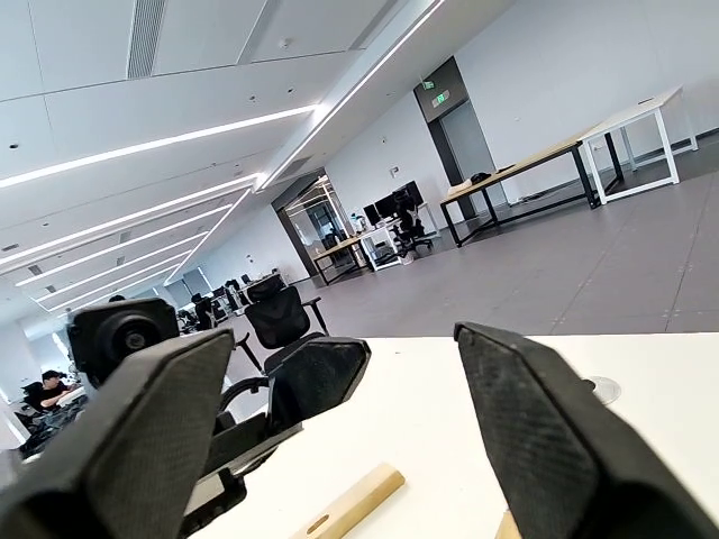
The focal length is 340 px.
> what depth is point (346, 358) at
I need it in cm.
Approximately 16.7cm
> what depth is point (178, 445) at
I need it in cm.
Approximately 7.2cm
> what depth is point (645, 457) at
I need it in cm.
Approximately 5.1cm
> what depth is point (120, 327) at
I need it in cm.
Approximately 19.2cm
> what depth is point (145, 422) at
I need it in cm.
Approximately 6.3cm
